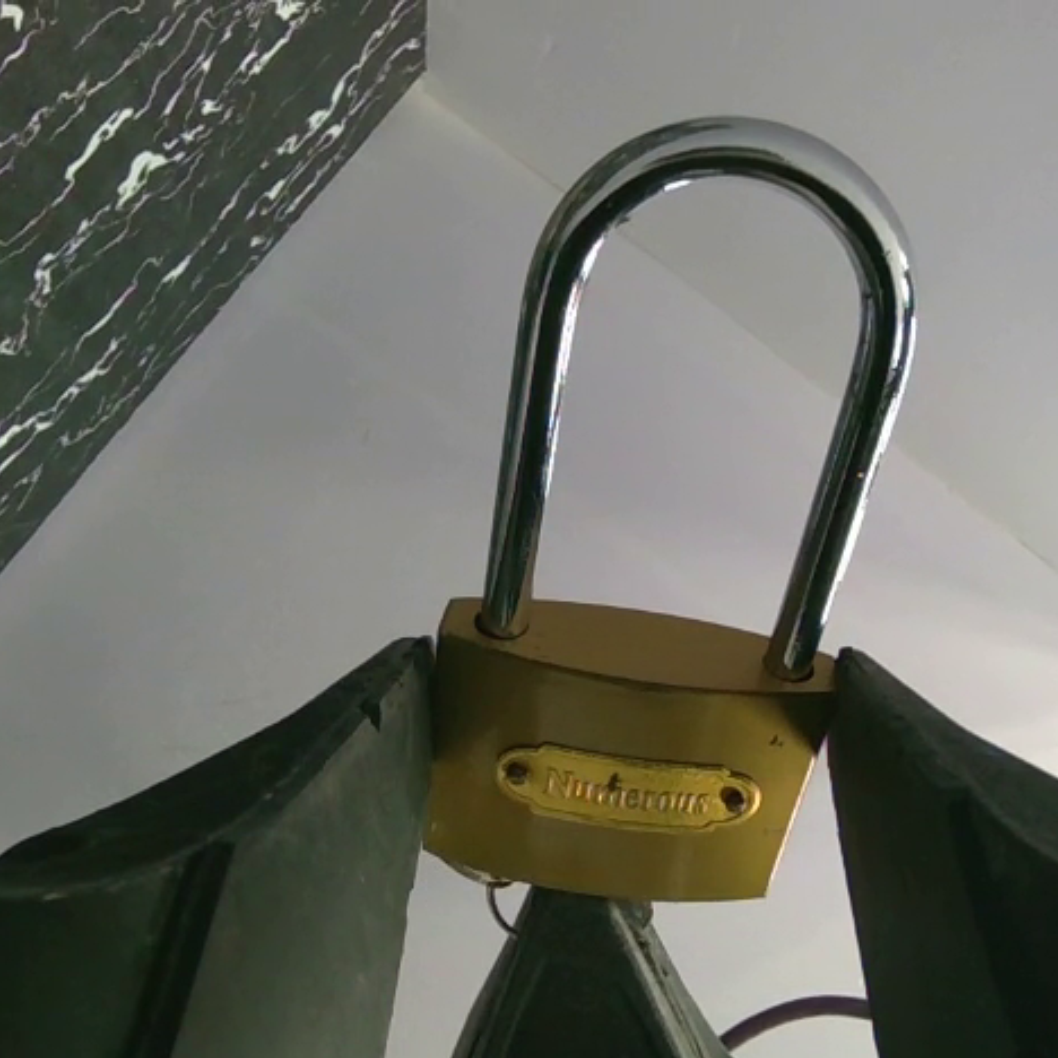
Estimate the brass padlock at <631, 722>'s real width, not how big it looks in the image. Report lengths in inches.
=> 1.9 inches
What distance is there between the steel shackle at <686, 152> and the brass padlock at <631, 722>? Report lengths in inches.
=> 2.8 inches
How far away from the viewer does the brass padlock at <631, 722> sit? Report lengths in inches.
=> 5.2 inches
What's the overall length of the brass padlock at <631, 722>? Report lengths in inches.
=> 4.1 inches
